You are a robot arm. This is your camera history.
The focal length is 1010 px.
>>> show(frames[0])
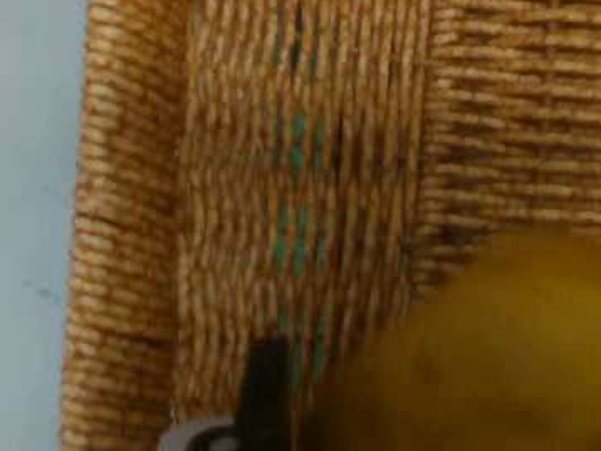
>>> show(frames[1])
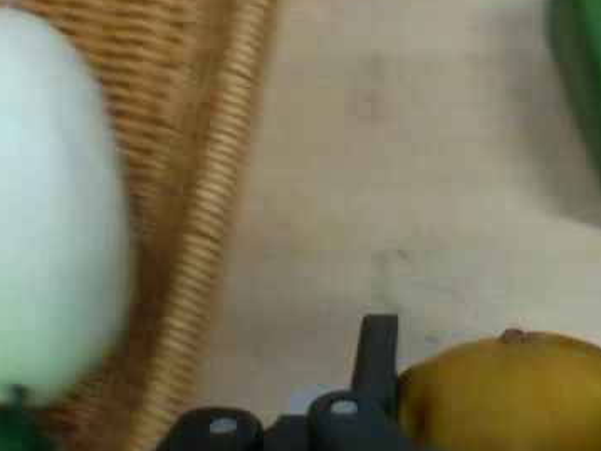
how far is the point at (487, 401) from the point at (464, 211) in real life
~17.0 cm
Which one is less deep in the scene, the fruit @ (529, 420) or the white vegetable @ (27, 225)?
the fruit
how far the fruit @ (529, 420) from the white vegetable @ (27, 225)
~18.5 cm
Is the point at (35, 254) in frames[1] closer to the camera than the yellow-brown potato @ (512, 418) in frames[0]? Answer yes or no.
no
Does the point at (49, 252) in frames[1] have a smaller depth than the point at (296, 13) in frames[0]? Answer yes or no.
no
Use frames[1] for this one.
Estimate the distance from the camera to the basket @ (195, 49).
~35.4 cm
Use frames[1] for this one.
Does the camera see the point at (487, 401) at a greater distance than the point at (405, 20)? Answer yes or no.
no
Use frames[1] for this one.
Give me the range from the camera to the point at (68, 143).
~31.1 cm
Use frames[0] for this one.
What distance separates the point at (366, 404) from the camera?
~17.7 cm
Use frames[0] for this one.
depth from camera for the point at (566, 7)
~22.0 cm
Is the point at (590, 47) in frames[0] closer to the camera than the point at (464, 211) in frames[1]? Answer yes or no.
yes
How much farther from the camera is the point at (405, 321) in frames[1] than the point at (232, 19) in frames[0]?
11.1 cm
